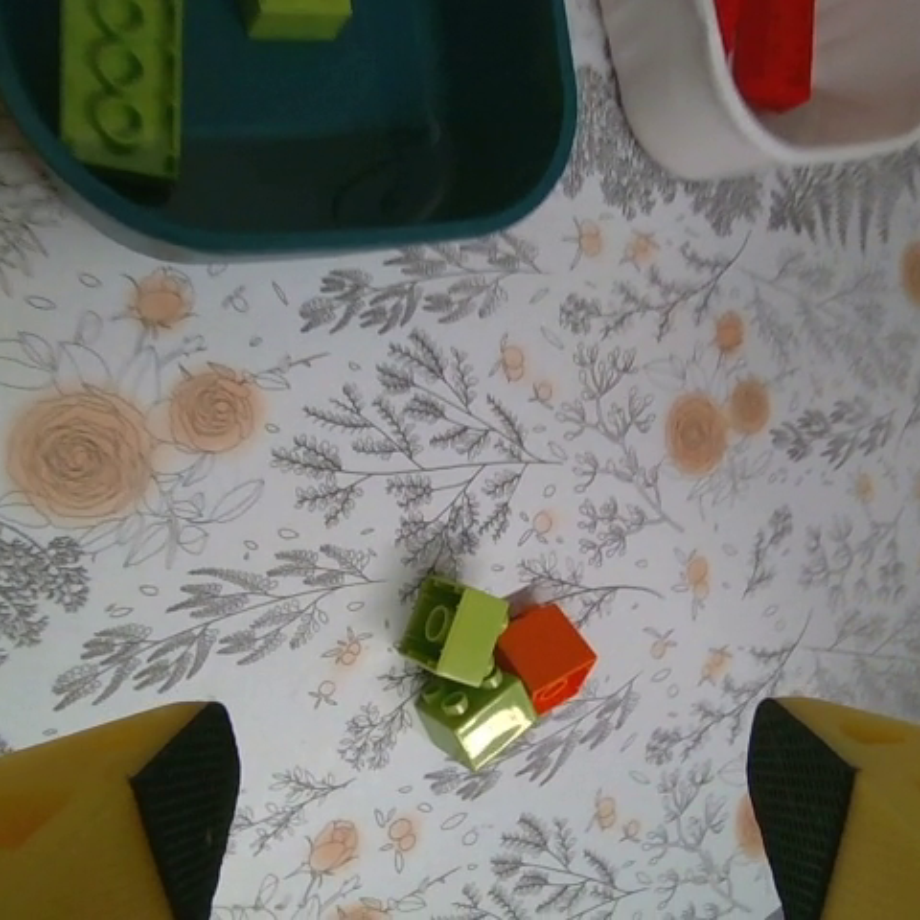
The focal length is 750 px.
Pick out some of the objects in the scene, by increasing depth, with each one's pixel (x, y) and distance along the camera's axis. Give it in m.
green toy block: [121, 64]; 0.220 m
green toy block: [453, 631]; 0.256 m
green toy block: [474, 725]; 0.260 m
red toy block: [541, 646]; 0.286 m
red toy block: [773, 60]; 0.355 m

